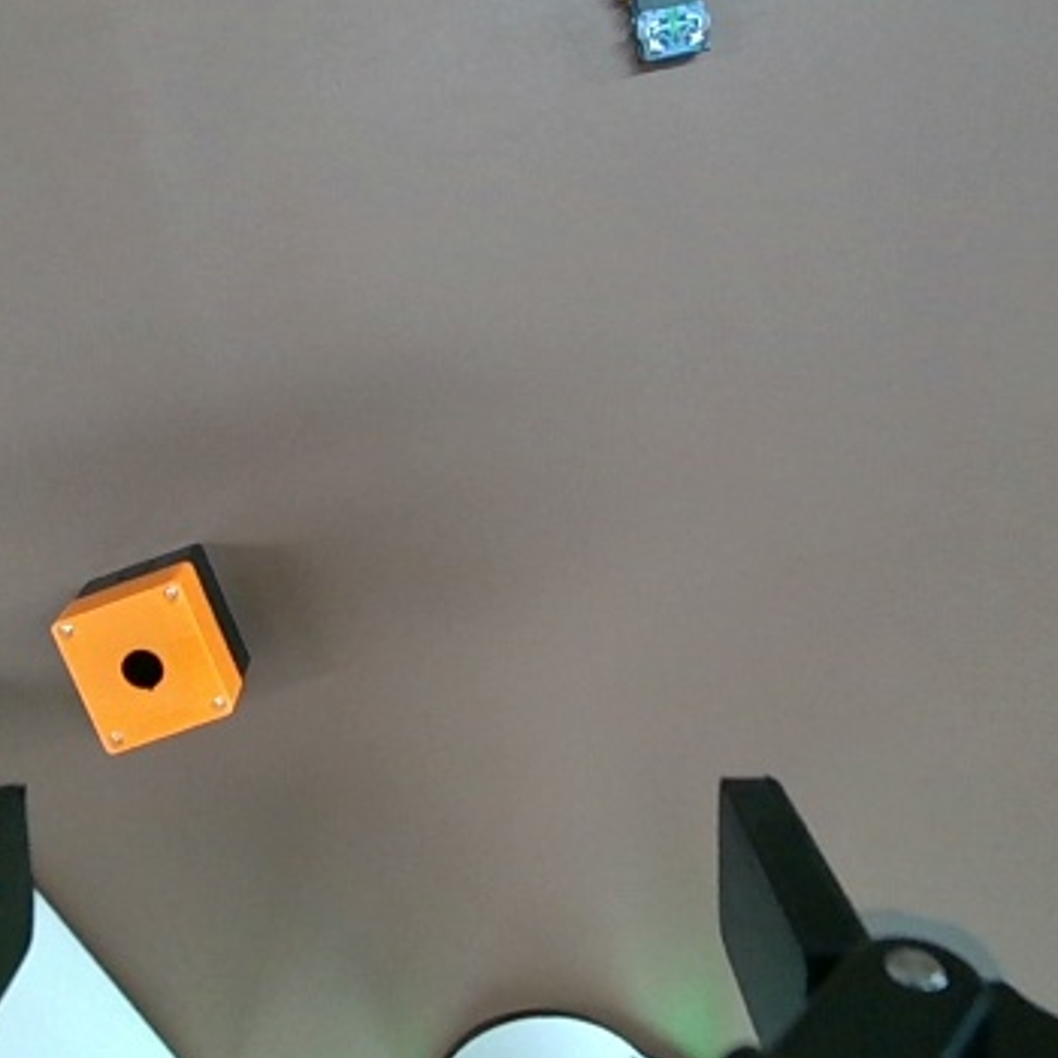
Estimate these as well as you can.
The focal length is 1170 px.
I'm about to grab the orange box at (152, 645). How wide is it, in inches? 3in.
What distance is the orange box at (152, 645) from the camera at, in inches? 24in.
